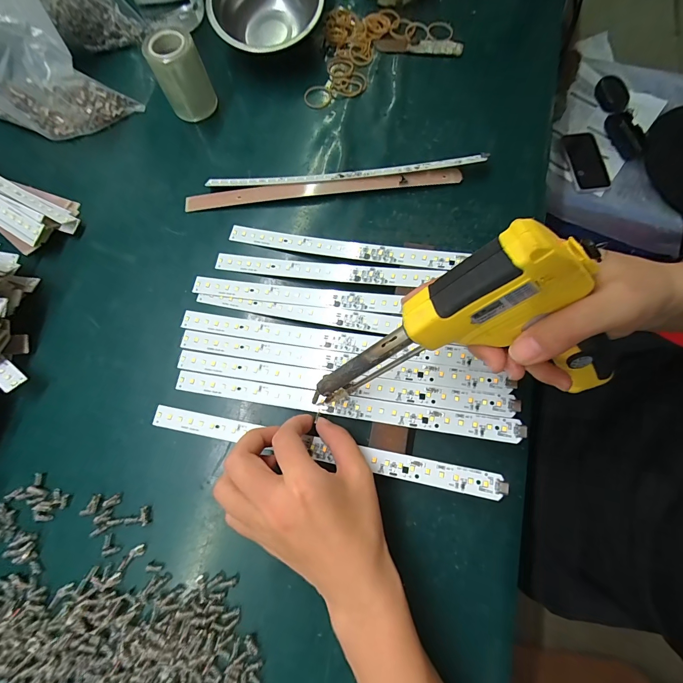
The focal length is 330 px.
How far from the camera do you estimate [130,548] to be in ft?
0.876

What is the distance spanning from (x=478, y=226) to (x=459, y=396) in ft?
0.576

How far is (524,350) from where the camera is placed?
0.179 metres

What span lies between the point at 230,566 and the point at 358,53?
0.553 m

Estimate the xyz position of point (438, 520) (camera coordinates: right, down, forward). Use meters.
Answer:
(0.075, 0.139, 0.259)

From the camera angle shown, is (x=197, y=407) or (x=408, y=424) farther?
(x=197, y=407)

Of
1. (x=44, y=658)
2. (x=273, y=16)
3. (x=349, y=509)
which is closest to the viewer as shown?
(x=349, y=509)

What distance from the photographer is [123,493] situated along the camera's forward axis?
0.279 m

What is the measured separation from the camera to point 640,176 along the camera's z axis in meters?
0.727

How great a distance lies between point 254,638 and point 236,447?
0.486 feet

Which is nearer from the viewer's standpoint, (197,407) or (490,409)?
(490,409)

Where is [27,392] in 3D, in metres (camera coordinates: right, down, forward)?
(-0.286, 0.047, 0.304)

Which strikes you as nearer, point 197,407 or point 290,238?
point 197,407

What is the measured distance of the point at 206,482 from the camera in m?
0.275

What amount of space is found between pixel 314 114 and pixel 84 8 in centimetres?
30.4

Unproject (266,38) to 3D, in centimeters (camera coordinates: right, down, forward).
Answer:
(-9.5, -38.7, 42.7)

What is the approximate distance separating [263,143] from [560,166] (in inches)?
28.05

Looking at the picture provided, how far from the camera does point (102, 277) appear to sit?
32.9 centimetres

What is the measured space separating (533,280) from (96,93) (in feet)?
1.688

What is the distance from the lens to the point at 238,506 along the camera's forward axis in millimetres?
213

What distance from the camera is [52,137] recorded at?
0.384 metres

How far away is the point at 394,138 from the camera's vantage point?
0.365 m

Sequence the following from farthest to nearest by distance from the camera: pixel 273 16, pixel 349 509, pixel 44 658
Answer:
pixel 273 16 > pixel 44 658 > pixel 349 509
